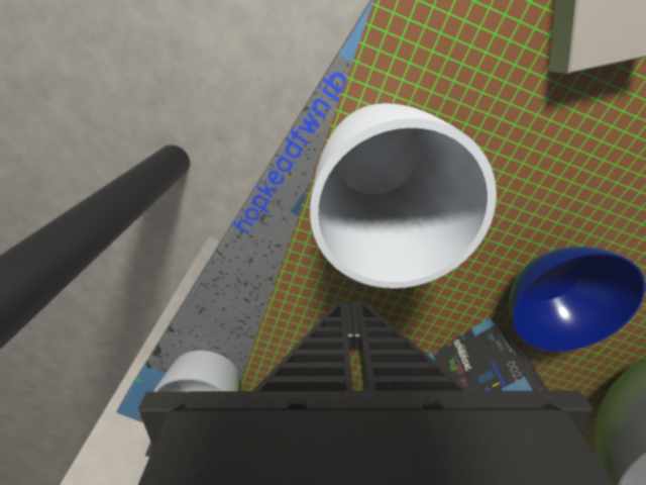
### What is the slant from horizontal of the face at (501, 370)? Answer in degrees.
90

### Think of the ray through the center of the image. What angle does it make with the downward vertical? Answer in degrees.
29

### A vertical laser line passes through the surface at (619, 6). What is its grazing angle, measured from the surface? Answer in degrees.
90

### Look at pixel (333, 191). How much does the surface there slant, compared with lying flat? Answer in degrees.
82

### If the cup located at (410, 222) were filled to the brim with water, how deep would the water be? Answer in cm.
8.4

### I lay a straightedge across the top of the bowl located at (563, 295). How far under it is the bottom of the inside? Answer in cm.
3.3

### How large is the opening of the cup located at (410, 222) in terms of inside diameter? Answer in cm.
6.7

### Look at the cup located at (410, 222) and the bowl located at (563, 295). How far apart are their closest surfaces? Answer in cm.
8.7

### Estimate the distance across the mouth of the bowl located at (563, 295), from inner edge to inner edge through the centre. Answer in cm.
7.9

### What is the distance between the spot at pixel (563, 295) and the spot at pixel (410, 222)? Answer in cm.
16.0

